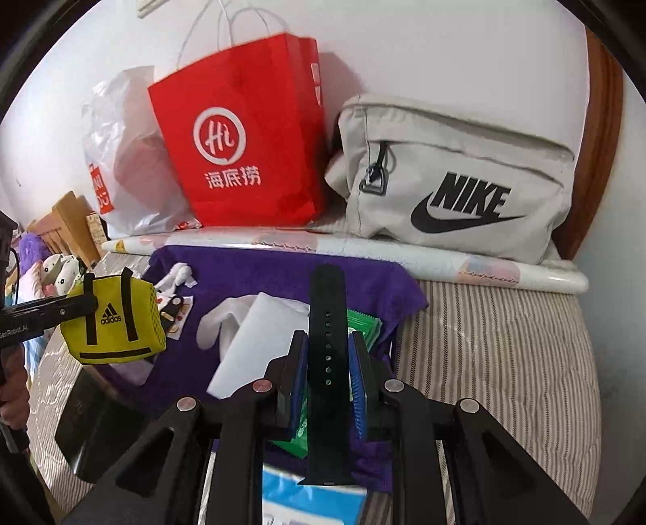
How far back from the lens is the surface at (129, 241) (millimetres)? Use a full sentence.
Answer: The depth of the surface at (129, 241) is 356 millimetres.
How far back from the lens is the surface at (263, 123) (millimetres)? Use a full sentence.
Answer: The depth of the surface at (263, 123) is 250 millimetres.
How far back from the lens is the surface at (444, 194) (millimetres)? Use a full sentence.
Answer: The depth of the surface at (444, 194) is 237 millimetres.
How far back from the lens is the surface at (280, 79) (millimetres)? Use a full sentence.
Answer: The depth of the surface at (280, 79) is 208 millimetres.
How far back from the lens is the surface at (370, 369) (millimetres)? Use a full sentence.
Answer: The depth of the surface at (370, 369) is 87 millimetres.
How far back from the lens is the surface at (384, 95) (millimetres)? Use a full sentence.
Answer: The depth of the surface at (384, 95) is 226 millimetres.
